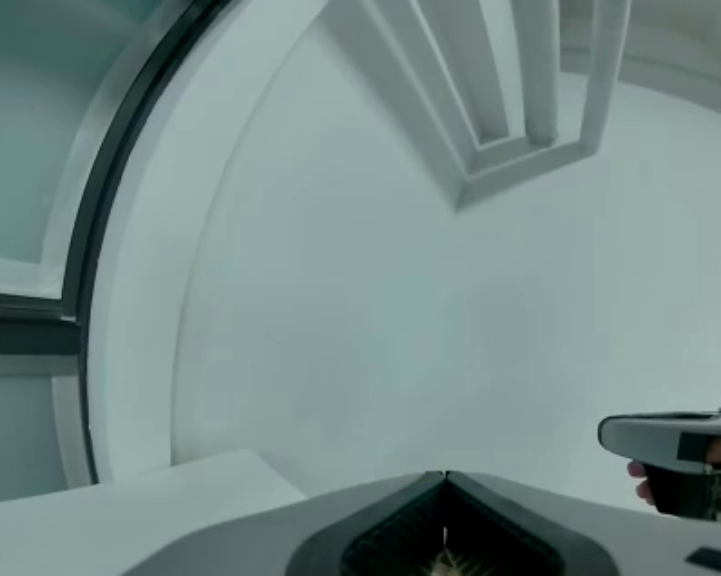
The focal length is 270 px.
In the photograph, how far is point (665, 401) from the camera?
1.577ft

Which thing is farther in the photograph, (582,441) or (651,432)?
(582,441)

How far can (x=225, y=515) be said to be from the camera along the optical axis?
33.0 centimetres

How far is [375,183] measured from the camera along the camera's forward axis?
2.369 ft

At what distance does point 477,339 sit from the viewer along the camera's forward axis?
0.938 metres

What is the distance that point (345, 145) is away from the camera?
61.3 centimetres

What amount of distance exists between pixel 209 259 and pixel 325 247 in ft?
0.848

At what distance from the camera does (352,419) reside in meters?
0.868

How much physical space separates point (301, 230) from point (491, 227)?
776 mm

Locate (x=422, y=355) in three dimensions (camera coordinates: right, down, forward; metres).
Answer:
(0.244, 0.271, 1.049)

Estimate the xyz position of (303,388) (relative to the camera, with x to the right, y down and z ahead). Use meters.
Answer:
(-0.152, 0.249, 0.678)

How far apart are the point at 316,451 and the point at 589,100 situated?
147.0 cm

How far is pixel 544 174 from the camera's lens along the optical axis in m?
0.933

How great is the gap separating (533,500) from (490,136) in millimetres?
1412

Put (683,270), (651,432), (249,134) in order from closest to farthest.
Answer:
(651,432), (249,134), (683,270)

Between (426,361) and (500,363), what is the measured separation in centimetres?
29.7

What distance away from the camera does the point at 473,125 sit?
41.80 inches

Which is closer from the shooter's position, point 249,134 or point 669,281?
point 249,134

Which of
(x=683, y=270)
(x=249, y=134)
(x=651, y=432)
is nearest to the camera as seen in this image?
(x=651, y=432)

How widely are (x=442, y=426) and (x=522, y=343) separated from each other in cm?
44.9

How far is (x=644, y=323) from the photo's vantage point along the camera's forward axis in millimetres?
595

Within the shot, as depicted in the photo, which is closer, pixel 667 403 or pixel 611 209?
pixel 667 403

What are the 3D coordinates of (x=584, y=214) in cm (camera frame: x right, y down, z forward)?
(81.1, -31.7, 80.6)
